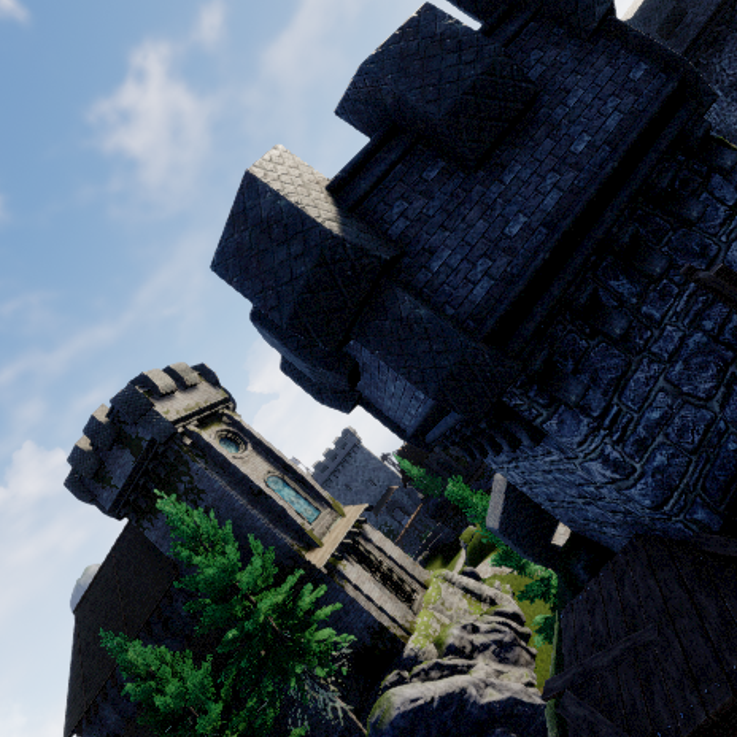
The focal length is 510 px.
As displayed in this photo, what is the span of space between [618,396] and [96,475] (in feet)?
102

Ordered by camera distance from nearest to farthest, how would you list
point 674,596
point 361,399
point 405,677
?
1. point 674,596
2. point 361,399
3. point 405,677

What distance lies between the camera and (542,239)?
572 cm

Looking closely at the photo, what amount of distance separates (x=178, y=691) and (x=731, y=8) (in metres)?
36.9

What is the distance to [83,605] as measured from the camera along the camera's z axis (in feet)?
123

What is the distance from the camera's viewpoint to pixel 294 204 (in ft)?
17.2

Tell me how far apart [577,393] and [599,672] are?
310 centimetres

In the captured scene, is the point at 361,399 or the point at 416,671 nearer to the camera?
the point at 361,399

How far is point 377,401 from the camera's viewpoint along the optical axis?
984 cm

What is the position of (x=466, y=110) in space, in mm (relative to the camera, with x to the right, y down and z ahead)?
(1138, -3014, 5593)

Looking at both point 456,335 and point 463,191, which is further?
point 463,191

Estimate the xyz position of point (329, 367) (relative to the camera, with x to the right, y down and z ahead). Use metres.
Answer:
(-0.57, -0.04, 7.76)

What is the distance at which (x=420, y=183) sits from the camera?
589 centimetres

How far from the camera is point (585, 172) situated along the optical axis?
5911 millimetres

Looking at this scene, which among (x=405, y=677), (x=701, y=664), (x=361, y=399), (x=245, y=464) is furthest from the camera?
(x=245, y=464)

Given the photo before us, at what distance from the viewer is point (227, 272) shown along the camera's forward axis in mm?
5959

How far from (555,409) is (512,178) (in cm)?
280

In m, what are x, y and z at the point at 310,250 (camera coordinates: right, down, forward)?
(-0.61, -1.27, 5.32)

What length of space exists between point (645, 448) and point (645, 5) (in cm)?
2330

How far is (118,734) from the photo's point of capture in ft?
108

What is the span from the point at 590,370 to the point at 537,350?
0.81 meters

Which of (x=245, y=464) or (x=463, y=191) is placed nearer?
(x=463, y=191)

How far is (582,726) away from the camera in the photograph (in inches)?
220
